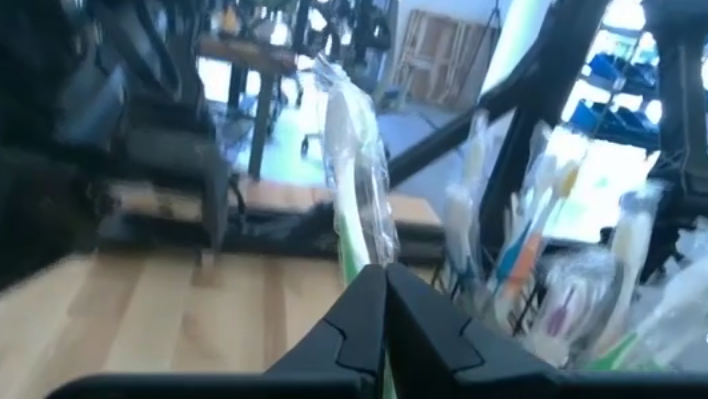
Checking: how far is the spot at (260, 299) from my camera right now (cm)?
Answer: about 39.5 centimetres
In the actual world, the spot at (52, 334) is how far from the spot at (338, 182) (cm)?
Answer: about 30.1 centimetres
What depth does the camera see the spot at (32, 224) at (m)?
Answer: about 0.151 metres
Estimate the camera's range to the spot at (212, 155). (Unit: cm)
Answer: about 15.8 centimetres
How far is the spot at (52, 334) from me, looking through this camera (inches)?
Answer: about 12.2 inches
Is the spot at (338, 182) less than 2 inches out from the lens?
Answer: no
